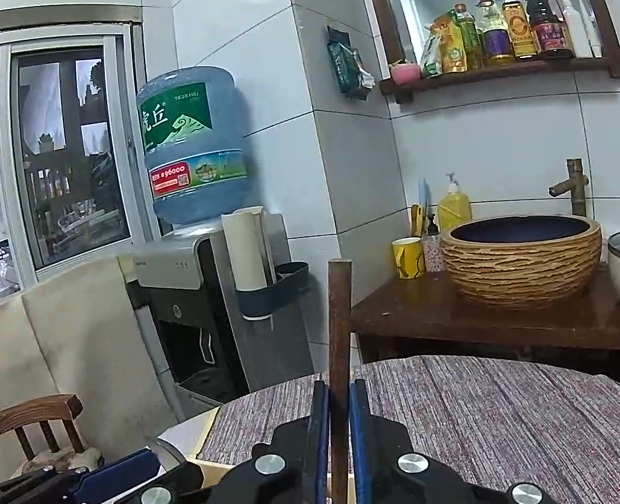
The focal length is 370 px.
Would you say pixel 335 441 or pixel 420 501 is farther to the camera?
pixel 335 441

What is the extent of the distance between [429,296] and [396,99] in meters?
0.63

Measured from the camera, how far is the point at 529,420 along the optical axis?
349 mm

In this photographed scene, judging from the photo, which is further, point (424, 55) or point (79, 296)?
point (424, 55)

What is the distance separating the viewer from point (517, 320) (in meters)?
0.61

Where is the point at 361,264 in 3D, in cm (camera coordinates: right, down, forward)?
(13.3, 3.2, 94.6)

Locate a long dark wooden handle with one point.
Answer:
(340, 317)

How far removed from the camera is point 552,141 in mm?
835

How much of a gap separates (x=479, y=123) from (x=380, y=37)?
426 mm

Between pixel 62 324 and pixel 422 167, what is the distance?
3.684ft

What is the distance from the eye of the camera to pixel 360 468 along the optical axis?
7.3cm

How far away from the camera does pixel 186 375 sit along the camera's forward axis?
0.99 m

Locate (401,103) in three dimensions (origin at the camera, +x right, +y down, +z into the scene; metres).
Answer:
(0.279, -0.477, 1.086)

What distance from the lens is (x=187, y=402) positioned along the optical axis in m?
0.97

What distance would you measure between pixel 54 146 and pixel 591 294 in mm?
1413

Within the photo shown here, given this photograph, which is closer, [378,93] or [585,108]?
[585,108]

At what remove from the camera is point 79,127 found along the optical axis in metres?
0.92

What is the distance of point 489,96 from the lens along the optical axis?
3.005 feet
